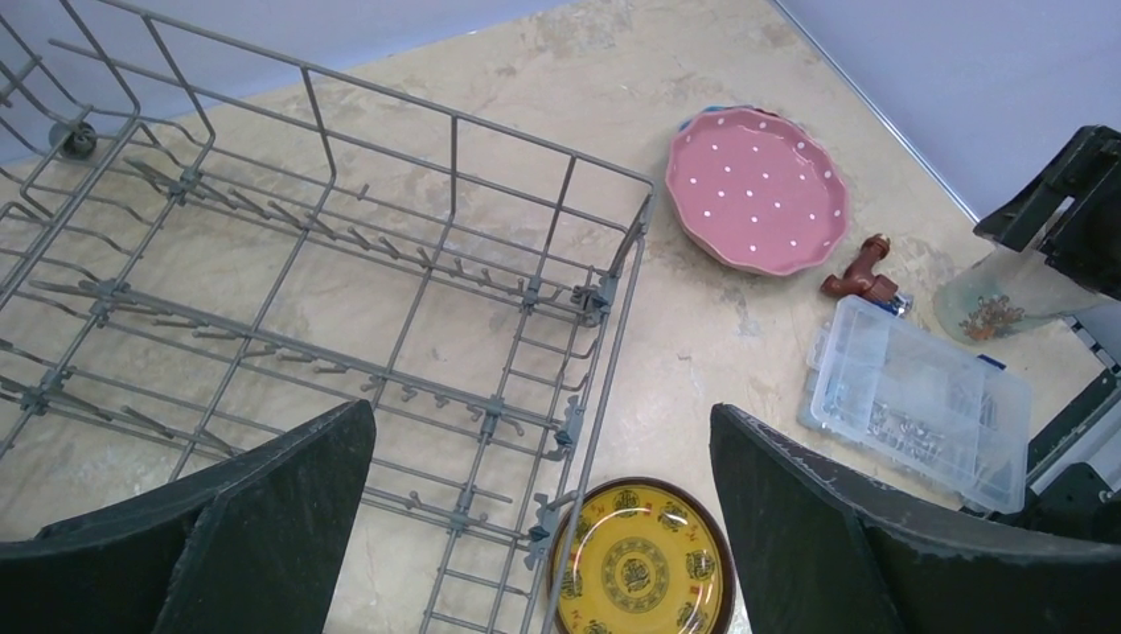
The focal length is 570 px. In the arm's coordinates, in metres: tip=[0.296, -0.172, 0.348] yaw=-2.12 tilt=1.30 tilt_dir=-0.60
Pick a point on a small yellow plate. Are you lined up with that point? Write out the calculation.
Small yellow plate: at (648, 584)
Spot straight below the gripper: (488, 536)
Offset right in the picture ≈ 0.129 m
Offset up in the picture ≈ -0.034 m
Picture right, in the arm's axes = (cos(yaw), sin(yaw)) = (cos(-2.12), sin(-2.12)) = (-0.522, -0.853)
Picture up, in the arm's axes = (-sin(yaw), cos(yaw)) = (0.853, -0.522)
Move = offset right · picture right + offset up · picture up = 0.129 · (-0.522, -0.853) + (-0.034) · (0.853, -0.522) = (-0.096, -0.092) m
Target = tip + move = (0.296, -0.172) + (-0.096, -0.092) = (0.200, -0.264) m
Distance to move = √((-0.096)² + (-0.092)²) = 0.133 m
Lined up (within 0.02 m)? 0.133 ≥ 0.02, so no
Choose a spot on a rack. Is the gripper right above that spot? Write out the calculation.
Rack: at (290, 251)
Spot straight below the gripper: (488, 536)
Offset right in the picture ≈ -0.191 m
Offset up in the picture ≈ 0.236 m
Picture right, in the arm's axes = (cos(yaw), sin(yaw)) = (cos(-2.12), sin(-2.12)) = (-0.522, -0.853)
Picture up, in the arm's axes = (-sin(yaw), cos(yaw)) = (0.853, -0.522)
Move = offset right · picture right + offset up · picture up = -0.191 · (-0.522, -0.853) + 0.236 · (0.853, -0.522) = (0.301, 0.040) m
Target = tip + move = (0.296, -0.172) + (0.301, 0.040) = (0.597, -0.132) m
Distance to move = √(0.301² + 0.040²) = 0.304 m
Lined up (within 0.02 m)? 0.304 ≥ 0.02, so no
